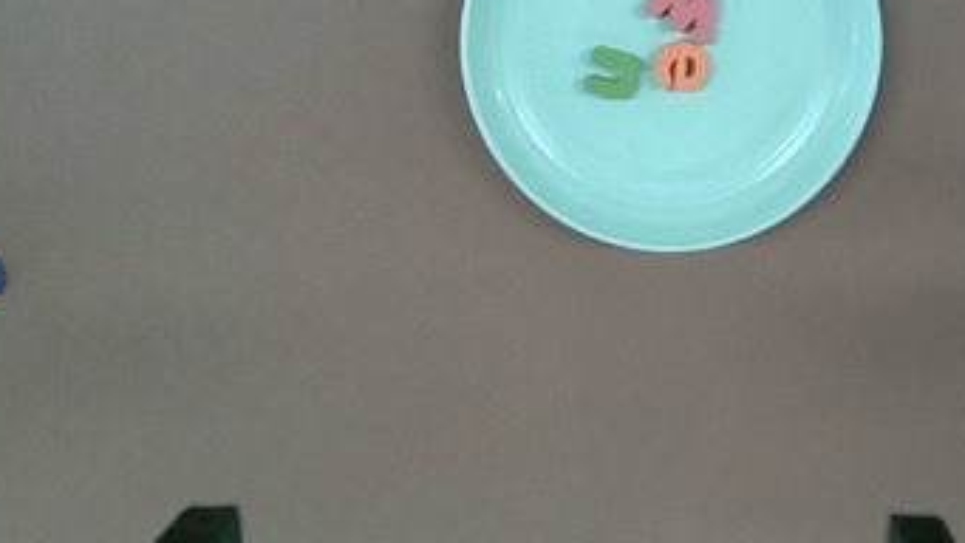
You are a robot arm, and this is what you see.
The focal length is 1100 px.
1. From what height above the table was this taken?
54.2 cm
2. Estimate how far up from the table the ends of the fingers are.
39.3 cm
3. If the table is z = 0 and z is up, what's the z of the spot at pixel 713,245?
2.1 cm
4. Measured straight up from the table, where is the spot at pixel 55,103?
0.0 cm
